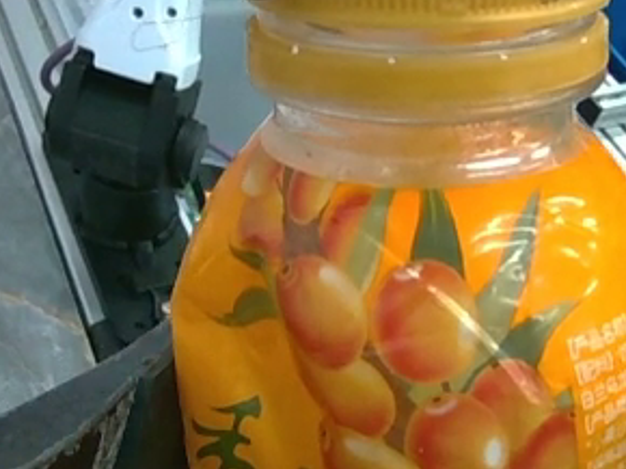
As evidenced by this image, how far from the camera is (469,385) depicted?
0.08 metres

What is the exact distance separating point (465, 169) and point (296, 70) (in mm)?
20

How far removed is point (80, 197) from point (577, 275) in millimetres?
535

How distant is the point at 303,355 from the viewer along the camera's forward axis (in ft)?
0.28

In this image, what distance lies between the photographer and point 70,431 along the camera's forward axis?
85mm

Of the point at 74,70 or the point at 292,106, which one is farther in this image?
the point at 74,70

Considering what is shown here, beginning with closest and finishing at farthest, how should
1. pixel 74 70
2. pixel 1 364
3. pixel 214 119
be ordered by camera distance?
pixel 74 70 < pixel 1 364 < pixel 214 119

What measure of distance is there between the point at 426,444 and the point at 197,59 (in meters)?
0.45

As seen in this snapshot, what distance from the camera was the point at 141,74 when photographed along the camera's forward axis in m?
0.49

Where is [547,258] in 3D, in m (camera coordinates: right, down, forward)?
(0.024, 0.002, 0.084)

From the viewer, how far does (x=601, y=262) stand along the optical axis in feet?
0.29

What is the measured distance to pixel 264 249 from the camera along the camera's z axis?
0.298 ft

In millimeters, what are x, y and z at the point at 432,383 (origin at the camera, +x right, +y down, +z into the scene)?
(11, 14, 80)

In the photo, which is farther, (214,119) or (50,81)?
(214,119)

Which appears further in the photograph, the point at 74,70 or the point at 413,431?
the point at 74,70

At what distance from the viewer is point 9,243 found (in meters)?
0.60

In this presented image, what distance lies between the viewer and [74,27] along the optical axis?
0.75 metres

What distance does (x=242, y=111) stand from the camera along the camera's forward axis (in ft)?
2.40

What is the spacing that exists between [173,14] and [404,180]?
16.76 inches

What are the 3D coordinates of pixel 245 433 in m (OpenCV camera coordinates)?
(-0.007, 0.021, 0.093)

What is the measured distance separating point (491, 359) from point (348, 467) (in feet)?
0.06

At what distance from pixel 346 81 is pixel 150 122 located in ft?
1.41

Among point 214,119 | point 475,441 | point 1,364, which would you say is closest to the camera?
point 475,441
